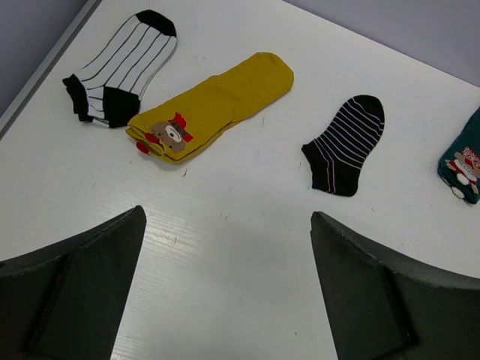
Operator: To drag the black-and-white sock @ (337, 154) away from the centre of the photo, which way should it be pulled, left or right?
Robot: Right.
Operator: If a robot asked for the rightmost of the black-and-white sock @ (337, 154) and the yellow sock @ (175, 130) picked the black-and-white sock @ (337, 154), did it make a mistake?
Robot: No.
